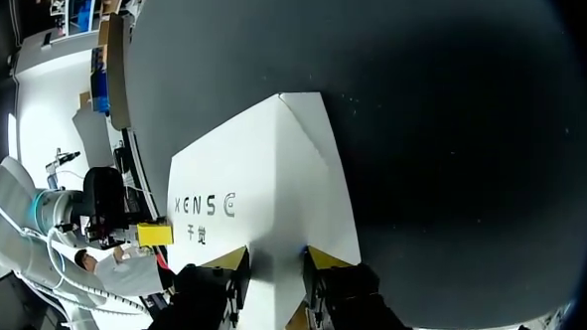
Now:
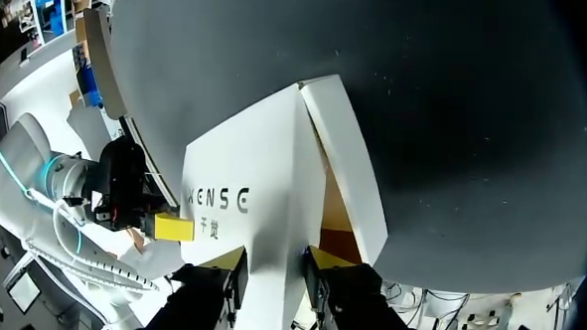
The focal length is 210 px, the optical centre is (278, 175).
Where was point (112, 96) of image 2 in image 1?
[120, 107]
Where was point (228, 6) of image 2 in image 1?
[228, 33]
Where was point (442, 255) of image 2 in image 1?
[411, 287]
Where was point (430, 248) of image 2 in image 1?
[397, 279]
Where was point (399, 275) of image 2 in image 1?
hidden
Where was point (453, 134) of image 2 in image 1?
[415, 150]
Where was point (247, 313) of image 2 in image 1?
hidden
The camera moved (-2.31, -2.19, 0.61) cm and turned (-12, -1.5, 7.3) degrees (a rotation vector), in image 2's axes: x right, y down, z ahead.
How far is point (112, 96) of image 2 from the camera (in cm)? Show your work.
In image 1: (120, 107)
Lens distortion: too large to triangulate
Depth by eye ~ 119.2 cm
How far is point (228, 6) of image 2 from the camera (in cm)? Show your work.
In image 1: (228, 33)
Lens distortion: too large to triangulate
Depth by eye ~ 13.7 cm
